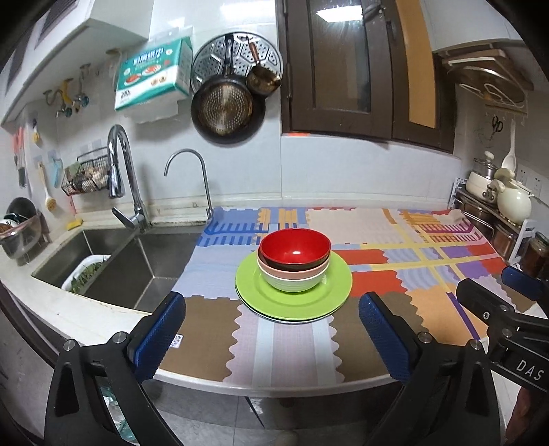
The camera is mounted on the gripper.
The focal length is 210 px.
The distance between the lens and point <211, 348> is 10.6 in.
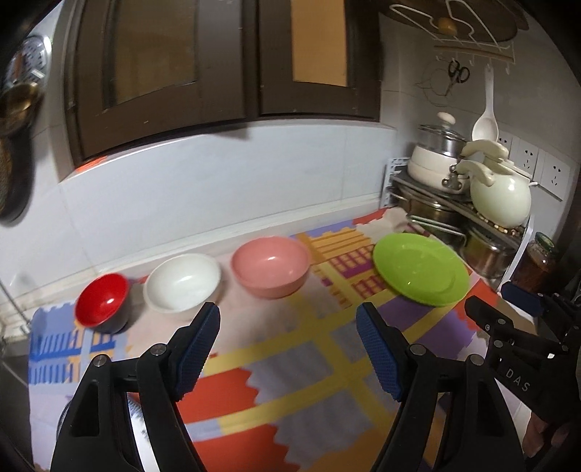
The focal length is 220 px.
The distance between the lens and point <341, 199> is 20.4 in.
